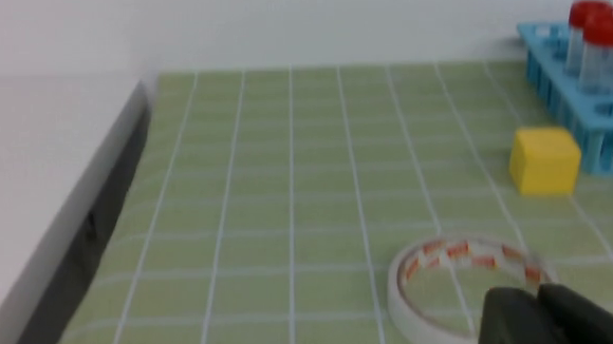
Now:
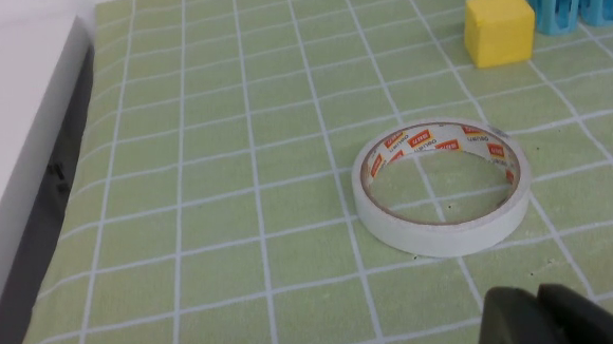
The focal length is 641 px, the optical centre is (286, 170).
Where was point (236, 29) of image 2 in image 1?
[289, 117]
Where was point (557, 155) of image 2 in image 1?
[591, 290]
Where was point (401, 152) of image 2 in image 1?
[437, 260]
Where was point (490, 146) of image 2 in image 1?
[527, 269]
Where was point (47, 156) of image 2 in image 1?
[89, 204]
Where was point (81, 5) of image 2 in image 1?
[147, 72]
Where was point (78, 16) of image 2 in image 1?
[141, 81]
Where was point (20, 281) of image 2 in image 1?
[39, 321]
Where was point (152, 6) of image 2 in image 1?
[213, 84]
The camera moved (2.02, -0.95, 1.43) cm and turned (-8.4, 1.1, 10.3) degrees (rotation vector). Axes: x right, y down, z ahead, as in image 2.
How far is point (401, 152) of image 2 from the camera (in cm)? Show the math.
Same point in image 1: (437, 260)
Lens distortion: small
Without the rotation = (437, 260) rotated by (8.4, -1.1, -10.3) degrees = (428, 139)
Disparity in x = 428 - 401 = 27 px
Pixels from centre = 428 - 286 = 142 px
Depth = (focal length × move right - pixels from centre × move ahead) / disparity = (641 × 2.02 - 142 × 1.43) / 27 = (1294.82 - 203.06) / 27 = 1091.76 / 27 = 40.4 cm
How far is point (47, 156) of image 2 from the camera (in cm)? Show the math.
Same point in image 1: (89, 204)
Lens distortion: small
Without the rotation = (89, 204) rotated by (8.4, -1.1, -10.3) degrees = (77, 146)
Disparity in x = 77 - 47 = 30 px
Pixels from centre = 77 - 286 = -209 px
Depth = (focal length × move right - pixels from centre × move ahead) / disparity = (641 × 2.02 - (-209) × 1.43) / 30 = (1294.82 - (-298.87)) / 30 = 1593.69 / 30 = 53.1 cm
